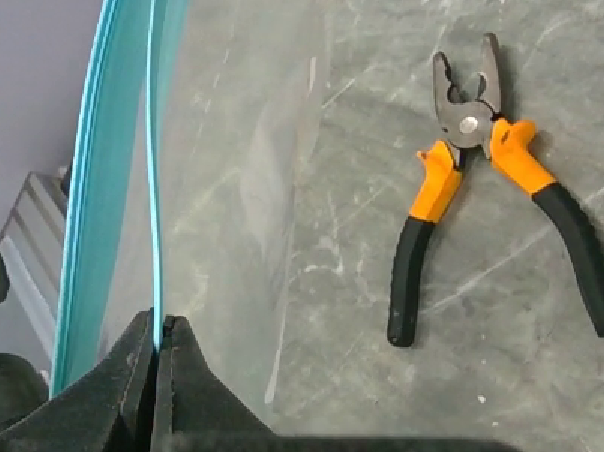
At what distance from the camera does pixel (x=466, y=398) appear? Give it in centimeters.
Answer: 29
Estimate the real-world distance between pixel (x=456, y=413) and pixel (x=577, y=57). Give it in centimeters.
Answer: 16
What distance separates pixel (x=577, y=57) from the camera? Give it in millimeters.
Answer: 292
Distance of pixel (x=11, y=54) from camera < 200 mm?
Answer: Nope.
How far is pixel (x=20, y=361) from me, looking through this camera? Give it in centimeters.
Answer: 33
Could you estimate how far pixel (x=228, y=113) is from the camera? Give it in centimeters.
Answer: 42
